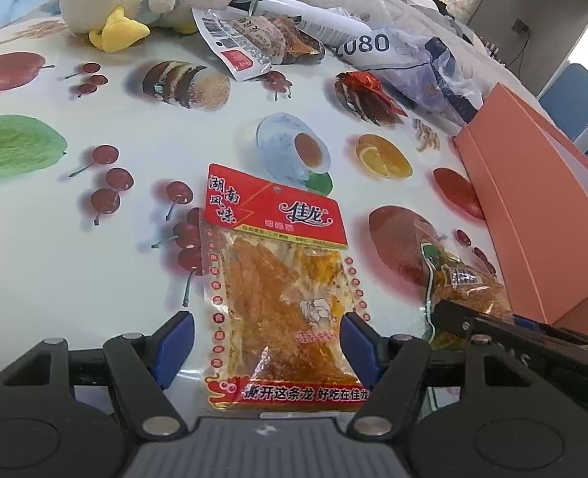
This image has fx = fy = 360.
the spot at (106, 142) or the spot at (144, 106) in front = the spot at (106, 142)
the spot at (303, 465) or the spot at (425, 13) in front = the spot at (303, 465)
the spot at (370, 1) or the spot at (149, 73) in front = the spot at (149, 73)
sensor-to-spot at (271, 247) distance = 21.8 cm
